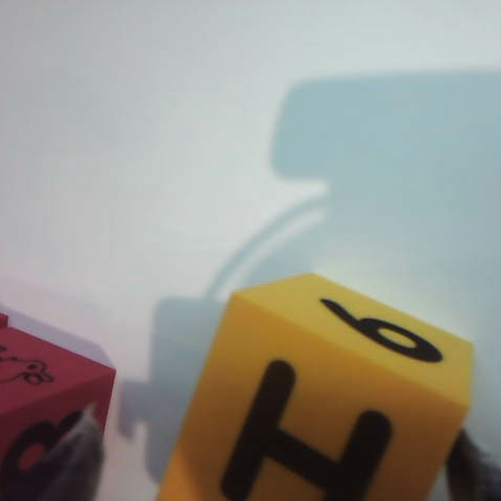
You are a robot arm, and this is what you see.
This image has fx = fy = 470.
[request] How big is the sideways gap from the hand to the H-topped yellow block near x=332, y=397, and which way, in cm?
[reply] right by 1.2 cm
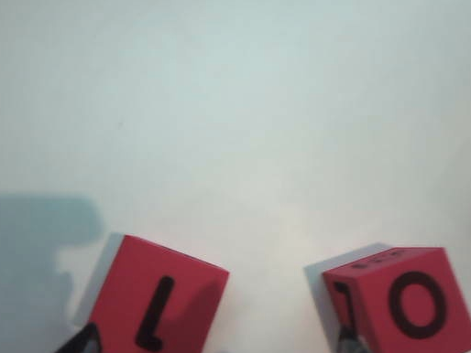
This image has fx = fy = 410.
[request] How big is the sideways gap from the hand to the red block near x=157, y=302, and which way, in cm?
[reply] left by 3.7 cm
